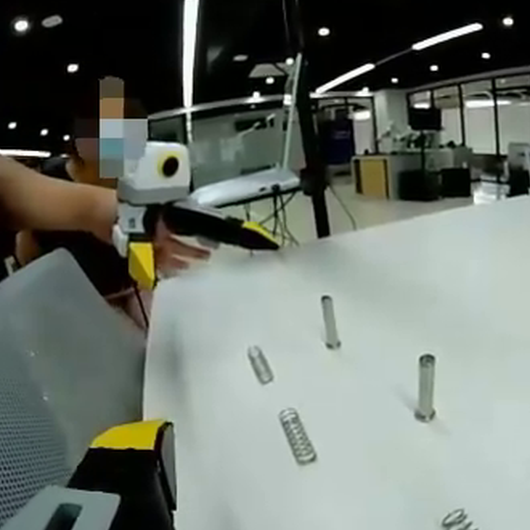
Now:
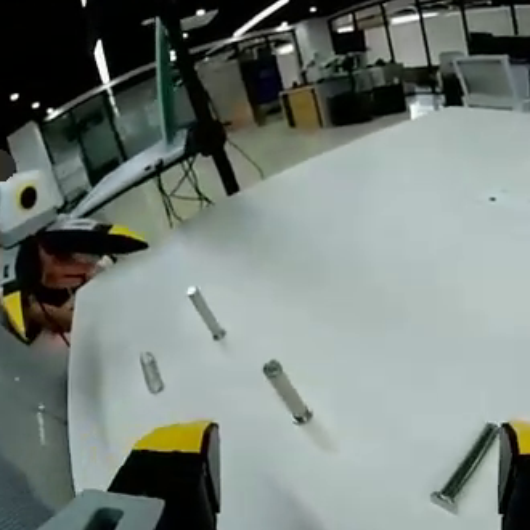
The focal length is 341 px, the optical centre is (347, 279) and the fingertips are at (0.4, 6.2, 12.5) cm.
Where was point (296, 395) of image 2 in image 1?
[430, 394]
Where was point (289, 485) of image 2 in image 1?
[416, 468]
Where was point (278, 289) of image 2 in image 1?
[390, 317]
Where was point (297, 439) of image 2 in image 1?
[420, 432]
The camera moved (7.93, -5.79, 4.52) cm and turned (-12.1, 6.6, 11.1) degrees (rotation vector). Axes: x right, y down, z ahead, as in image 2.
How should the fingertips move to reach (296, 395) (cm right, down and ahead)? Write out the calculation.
Match in image 1: (430, 394)
Lens distortion: too large to triangulate
Depth ≈ 21.0 cm
Right of the camera ≈ -3.3 cm
Down from the camera ≈ 7.5 cm
Offset = (right, down, depth) − fingertips = (-3.3, 7.5, 21.0) − (0.4, 6.2, 12.5) = (-3.7, 1.3, 8.5) cm
Between the fingers? no
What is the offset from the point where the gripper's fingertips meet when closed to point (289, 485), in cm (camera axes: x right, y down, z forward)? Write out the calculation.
Match in image 1: (416, 468)
Lens distortion: too large to triangulate
Depth ≈ 18.7 cm
Right of the camera ≈ -3.7 cm
Down from the camera ≈ 13.2 cm
Offset = (right, down, depth) − fingertips = (-3.7, 13.2, 18.7) − (0.4, 6.2, 12.5) = (-4.1, 7.0, 6.2) cm
Between the fingers? no
